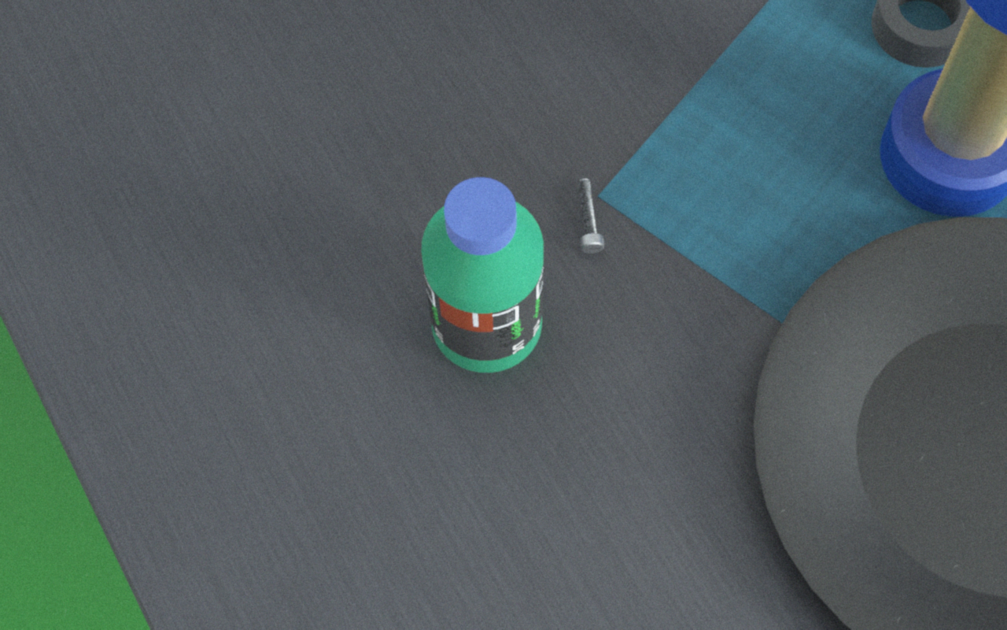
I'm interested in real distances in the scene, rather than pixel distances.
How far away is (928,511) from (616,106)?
256mm

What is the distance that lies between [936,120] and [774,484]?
19.1 cm

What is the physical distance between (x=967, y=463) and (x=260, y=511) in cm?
32.5

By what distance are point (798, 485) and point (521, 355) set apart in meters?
0.142

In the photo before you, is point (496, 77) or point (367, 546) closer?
point (367, 546)

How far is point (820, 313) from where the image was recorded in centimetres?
73.4

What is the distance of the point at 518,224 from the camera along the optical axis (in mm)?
665

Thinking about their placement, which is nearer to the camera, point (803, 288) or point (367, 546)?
point (367, 546)

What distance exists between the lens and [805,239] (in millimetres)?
769

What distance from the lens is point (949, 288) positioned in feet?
2.447

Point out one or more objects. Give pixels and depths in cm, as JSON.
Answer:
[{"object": "bottle", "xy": [484, 276], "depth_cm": 66.3}, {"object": "bolt", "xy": [591, 236], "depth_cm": 75.9}]

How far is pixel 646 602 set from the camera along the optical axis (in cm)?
69.7

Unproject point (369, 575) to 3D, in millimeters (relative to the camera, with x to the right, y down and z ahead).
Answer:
(-60, 117, 704)

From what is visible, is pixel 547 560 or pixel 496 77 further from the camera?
pixel 496 77

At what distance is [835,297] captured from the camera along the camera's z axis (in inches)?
29.04

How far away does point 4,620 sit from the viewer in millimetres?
1419

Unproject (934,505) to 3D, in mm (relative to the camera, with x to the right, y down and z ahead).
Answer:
(195, 86, 709)

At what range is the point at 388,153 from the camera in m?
0.793
